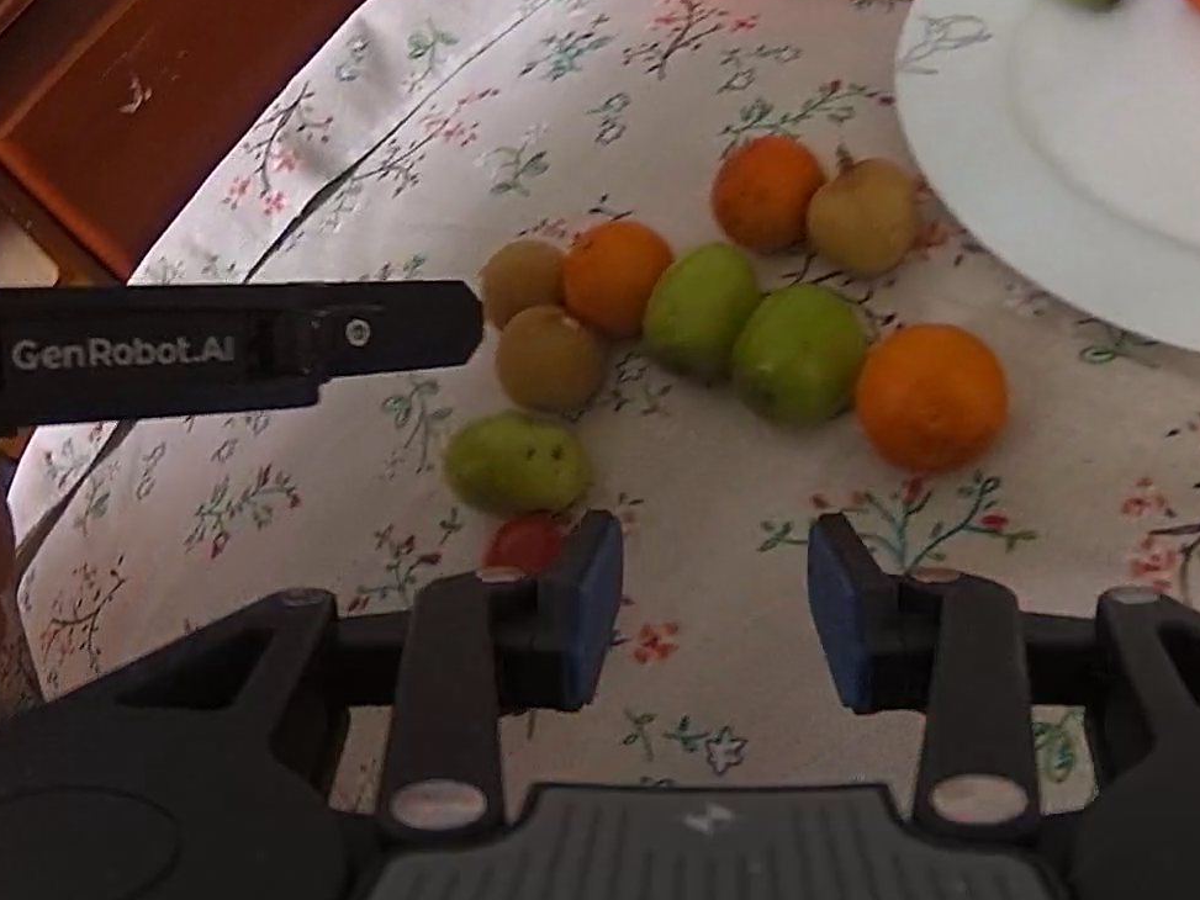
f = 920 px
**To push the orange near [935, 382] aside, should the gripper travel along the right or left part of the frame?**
right

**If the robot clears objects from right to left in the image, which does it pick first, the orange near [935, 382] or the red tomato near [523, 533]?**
the orange

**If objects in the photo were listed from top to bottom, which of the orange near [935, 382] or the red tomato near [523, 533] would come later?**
the red tomato

